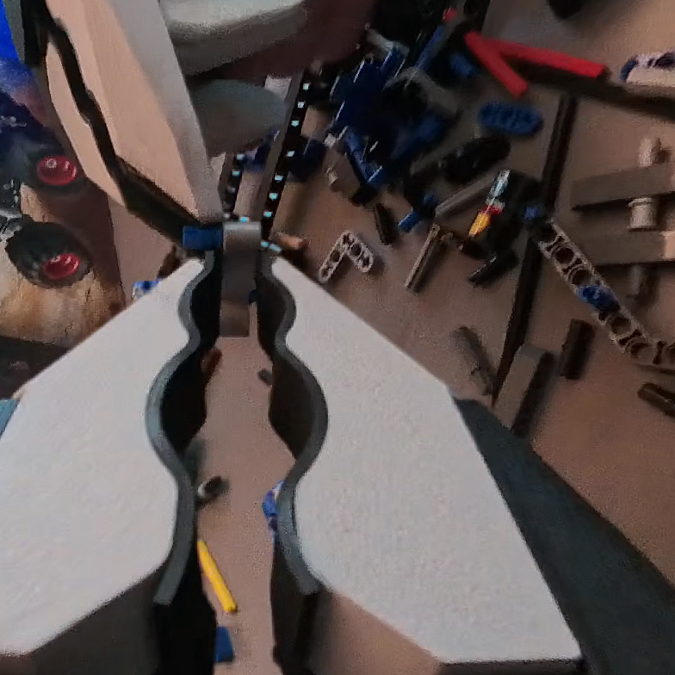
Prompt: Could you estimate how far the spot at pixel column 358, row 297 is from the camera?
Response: About 10.7 inches

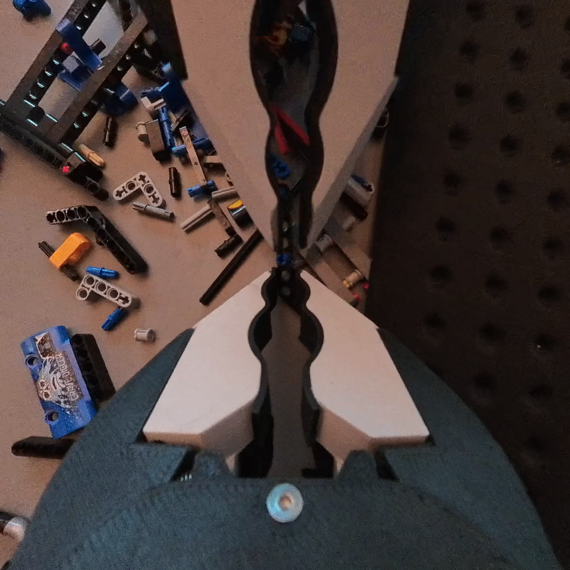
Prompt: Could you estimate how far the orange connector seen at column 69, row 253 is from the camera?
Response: About 6.4 inches

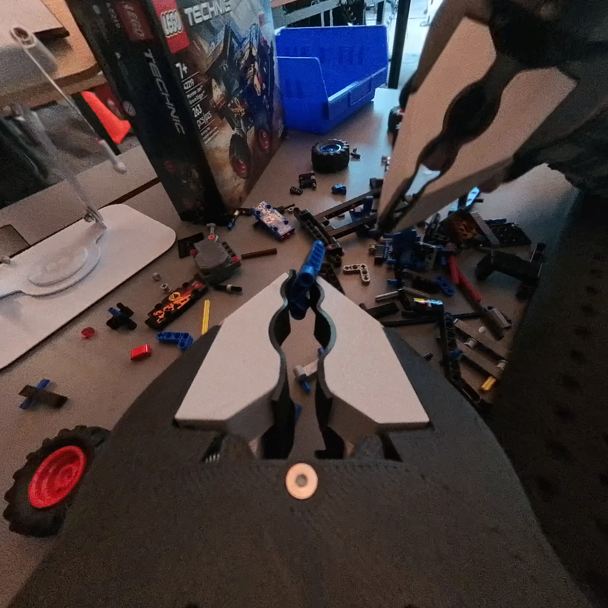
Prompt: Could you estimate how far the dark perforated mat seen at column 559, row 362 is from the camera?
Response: About 6.4 inches

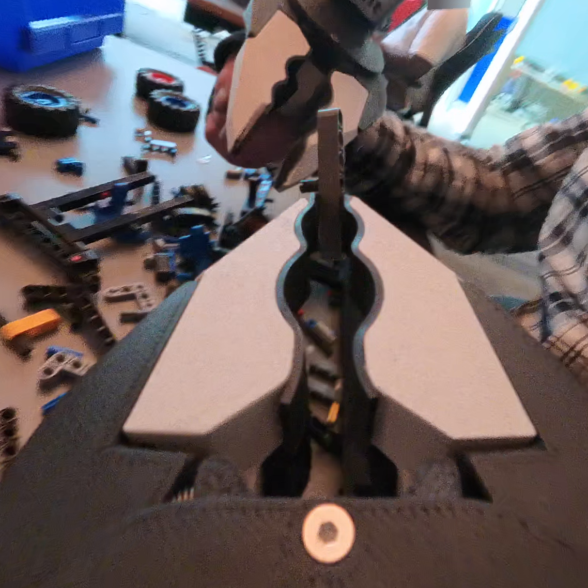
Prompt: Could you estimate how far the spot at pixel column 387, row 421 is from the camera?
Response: About 2.8 inches

